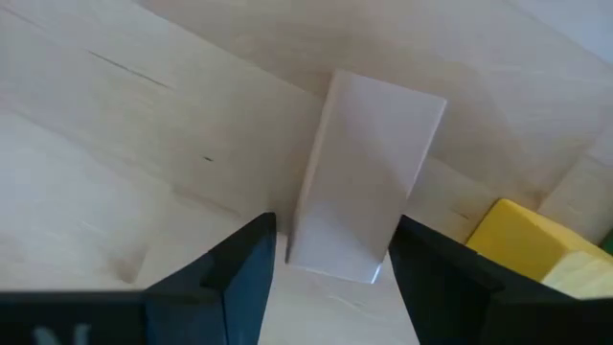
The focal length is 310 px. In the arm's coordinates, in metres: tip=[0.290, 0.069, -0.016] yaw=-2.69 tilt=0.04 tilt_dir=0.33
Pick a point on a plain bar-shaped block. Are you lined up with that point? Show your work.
Plain bar-shaped block: at (369, 177)
Spot straight below the gripper: (335, 222)
Error right in the picture ≈ 0.008 m
Error up in the picture ≈ 0.024 m
Picture right, in the arm's axes = (cos(yaw), sin(yaw)) = (cos(-2.69), sin(-2.69)) = (-0.900, -0.436)
Picture up, in the arm's axes = (-sin(yaw), cos(yaw)) = (0.436, -0.900)
Move = error right * picture right + error up * picture up = 0.008 * (-0.900, -0.436) + 0.024 * (0.436, -0.900) = (0.003, -0.025) m
New position = tip + move = (0.290, 0.069) + (0.003, -0.025) = (0.293, 0.044) m
Length of the move = sqrt(0.003^2 + (-0.025)^2) = 0.025 m
Lined up (within 0.02 m)? 0.025 >= 0.02, so no
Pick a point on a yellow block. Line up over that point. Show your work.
Yellow block: at (536, 243)
Spot straight below the gripper: (335, 222)
Error right in the picture ≈ 0.055 m
Error up in the picture ≈ 0.006 m (measured parallel to the ground, though from here the point appears below the landing spot)
Picture right, in the arm's axes = (cos(yaw), sin(yaw)) = (cos(-2.69), sin(-2.69)) = (-0.900, -0.436)
Picture up, in the arm's axes = (-sin(yaw), cos(yaw)) = (0.436, -0.900)
Move = error right * picture right + error up * picture up = 0.055 * (-0.900, -0.436) + 0.006 * (0.436, -0.900) = (-0.047, -0.029) m
New position = tip + move = (0.290, 0.069) + (-0.047, -0.029) = (0.243, 0.040) m
Length of the move = sqrt((-0.047)^2 + (-0.029)^2) = 0.055 m
Lined up before the move (within 0.02 m)? 0.055 >= 0.02, so no
